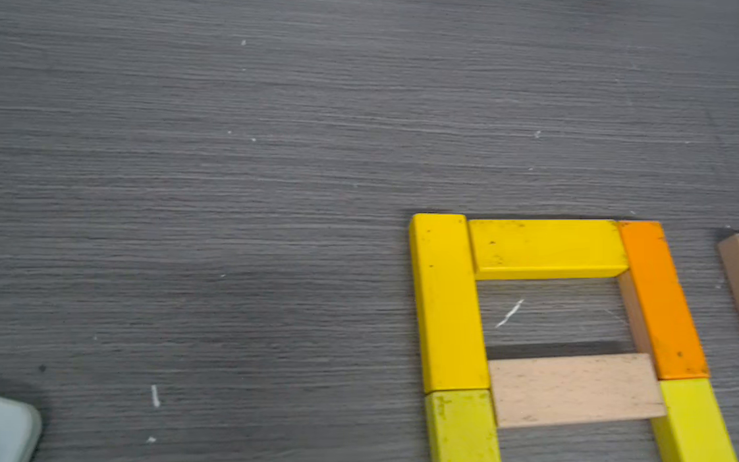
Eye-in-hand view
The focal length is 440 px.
Depth estimate for the spot at pixel (251, 172), please. The distance from the camera to the spot at pixel (251, 172) comes out to 10.1 in.
Depth to the spot at pixel (298, 310), please. The depth of the spot at pixel (298, 310) is 8.8 in.
How far off is the spot at pixel (541, 130) from whoever took this picture? Seen from the camera, the spot at pixel (541, 130) lies at a depth of 12.3 in.
For this image, determine the depth of the spot at pixel (194, 387). The range from the camera to the spot at pixel (194, 387) is 7.8 in.
How far is the spot at pixel (66, 302) from me, looking through this camera? The range from the camera to the spot at pixel (66, 302) is 8.1 in.
Which would the camera see as farther away: the spot at pixel (365, 26) or the spot at pixel (76, 314)? Between the spot at pixel (365, 26) and the spot at pixel (76, 314), the greater distance from the camera belongs to the spot at pixel (365, 26).
The spot at pixel (66, 302) is how far from the spot at pixel (251, 172)? The straight-line distance between the spot at pixel (251, 172) and the spot at pixel (66, 302) is 4.5 in.
